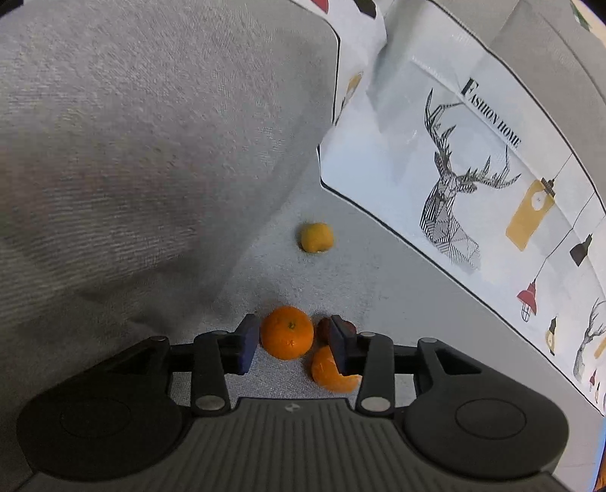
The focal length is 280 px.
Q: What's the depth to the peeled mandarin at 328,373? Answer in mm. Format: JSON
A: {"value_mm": 188}
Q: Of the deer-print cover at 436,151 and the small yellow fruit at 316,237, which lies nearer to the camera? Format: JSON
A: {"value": "small yellow fruit"}
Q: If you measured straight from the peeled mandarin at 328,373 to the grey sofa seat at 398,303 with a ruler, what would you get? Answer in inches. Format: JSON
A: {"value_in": 4.7}
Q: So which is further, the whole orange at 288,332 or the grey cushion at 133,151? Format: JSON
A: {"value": "whole orange"}
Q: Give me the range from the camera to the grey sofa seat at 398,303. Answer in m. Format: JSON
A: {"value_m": 0.268}
